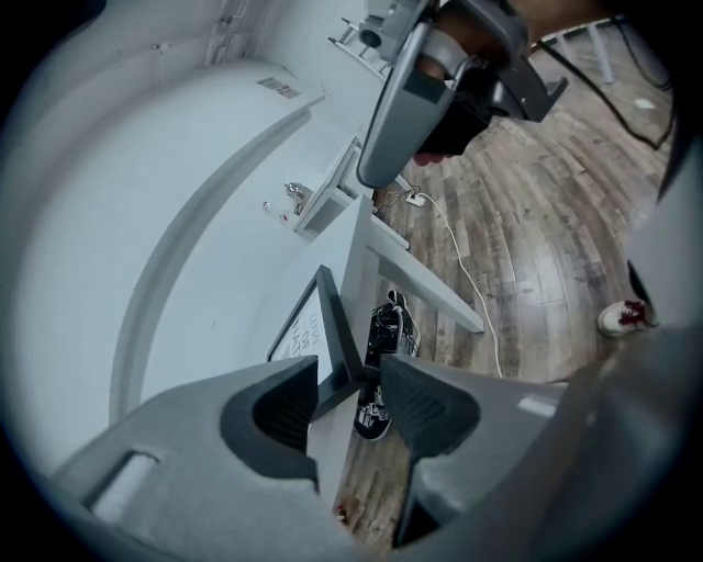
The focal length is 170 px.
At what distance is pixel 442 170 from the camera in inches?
47.12

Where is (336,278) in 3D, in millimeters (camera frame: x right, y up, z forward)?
(-19, -2, 187)

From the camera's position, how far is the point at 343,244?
0.713 ft

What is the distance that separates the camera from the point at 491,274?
0.633m

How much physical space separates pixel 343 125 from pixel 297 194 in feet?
6.206

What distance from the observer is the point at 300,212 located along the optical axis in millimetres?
1320

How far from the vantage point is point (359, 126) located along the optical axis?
2166 millimetres

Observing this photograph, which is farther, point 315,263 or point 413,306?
point 413,306

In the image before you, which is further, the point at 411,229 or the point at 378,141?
the point at 411,229

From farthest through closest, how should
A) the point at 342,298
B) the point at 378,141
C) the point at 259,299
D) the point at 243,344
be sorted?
1. the point at 259,299
2. the point at 243,344
3. the point at 342,298
4. the point at 378,141

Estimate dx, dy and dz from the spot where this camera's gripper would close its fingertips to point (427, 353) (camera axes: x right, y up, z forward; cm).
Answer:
(35.8, -32.8, 61.9)

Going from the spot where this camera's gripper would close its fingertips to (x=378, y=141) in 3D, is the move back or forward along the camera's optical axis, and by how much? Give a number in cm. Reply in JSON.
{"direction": "back", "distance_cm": 3.6}

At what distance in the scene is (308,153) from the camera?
1512mm

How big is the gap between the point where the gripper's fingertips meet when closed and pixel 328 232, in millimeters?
243

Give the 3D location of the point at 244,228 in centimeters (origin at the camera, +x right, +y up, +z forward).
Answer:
(-76.7, 33.7, 102.7)

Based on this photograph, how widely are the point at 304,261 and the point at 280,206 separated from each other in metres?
1.120

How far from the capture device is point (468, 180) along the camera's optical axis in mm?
925

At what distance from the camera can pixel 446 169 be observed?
1151 millimetres

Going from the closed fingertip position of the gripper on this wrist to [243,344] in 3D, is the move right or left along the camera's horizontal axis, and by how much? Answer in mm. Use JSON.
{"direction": "left", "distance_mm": 685}

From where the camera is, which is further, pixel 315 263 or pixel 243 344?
pixel 243 344

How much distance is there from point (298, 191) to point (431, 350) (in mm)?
1399

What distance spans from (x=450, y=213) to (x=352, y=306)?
111.8 cm

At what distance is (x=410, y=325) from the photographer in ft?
2.887

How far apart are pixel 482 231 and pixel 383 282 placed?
0.749 metres

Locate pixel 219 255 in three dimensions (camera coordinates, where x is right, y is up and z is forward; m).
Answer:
(-0.864, 0.137, 0.898)

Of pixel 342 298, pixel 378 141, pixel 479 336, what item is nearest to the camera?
pixel 378 141

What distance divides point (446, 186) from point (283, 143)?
1601 millimetres
